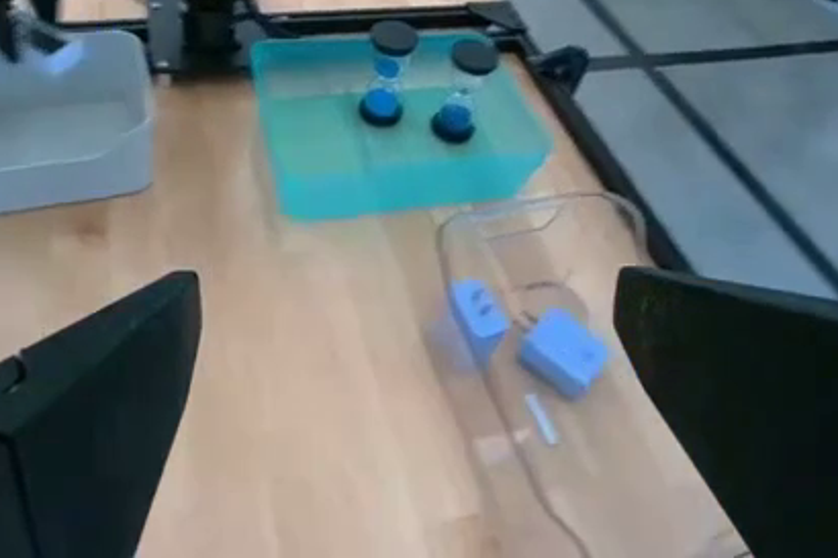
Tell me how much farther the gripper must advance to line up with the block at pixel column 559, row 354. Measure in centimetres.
32.9 centimetres.
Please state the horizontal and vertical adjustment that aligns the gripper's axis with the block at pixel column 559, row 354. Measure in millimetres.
144 millimetres to the right, then 242 millimetres down.
